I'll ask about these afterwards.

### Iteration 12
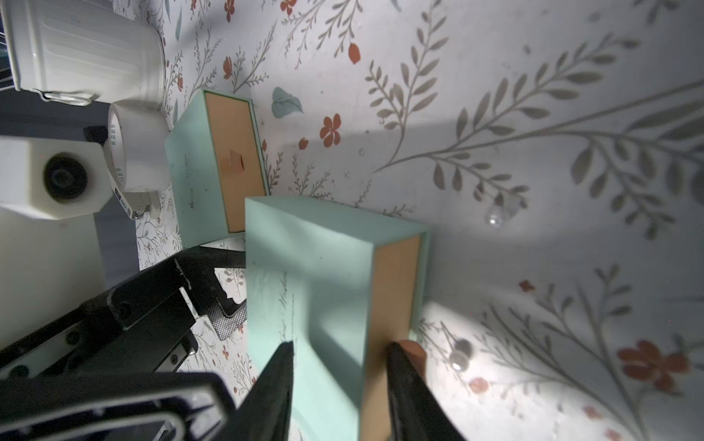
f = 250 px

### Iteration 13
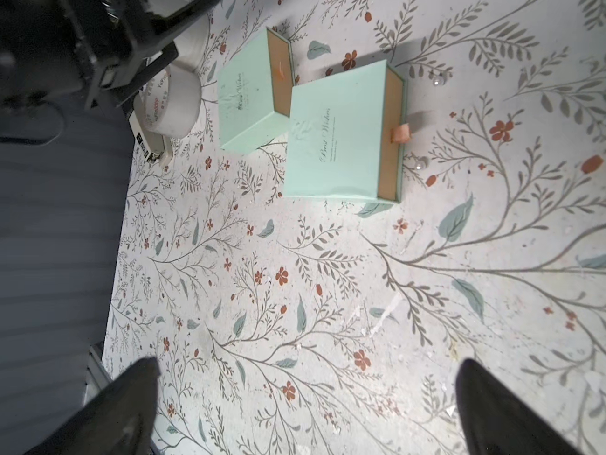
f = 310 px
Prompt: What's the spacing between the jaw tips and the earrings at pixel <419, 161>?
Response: 16.9 cm

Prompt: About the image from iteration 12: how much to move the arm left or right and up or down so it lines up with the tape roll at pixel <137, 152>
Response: 23.1 cm left, 2.4 cm up

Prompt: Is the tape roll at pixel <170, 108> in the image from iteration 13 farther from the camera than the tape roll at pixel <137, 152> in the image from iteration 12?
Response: Yes

